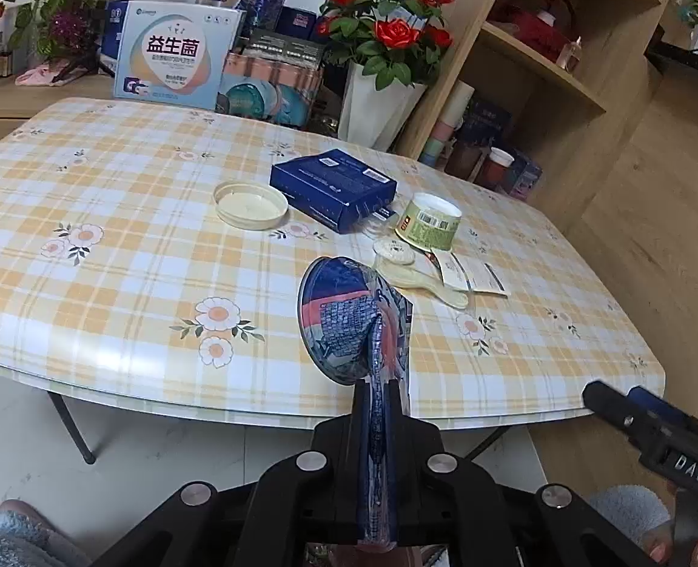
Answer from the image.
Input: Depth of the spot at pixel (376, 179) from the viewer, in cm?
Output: 52.2 cm
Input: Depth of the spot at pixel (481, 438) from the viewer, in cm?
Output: 86.8 cm
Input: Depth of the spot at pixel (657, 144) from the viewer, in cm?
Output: 65.2 cm
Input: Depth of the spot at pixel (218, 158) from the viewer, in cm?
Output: 50.4 cm
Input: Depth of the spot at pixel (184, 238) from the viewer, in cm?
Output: 35.4 cm
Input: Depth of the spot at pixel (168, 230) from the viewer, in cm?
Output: 35.4 cm
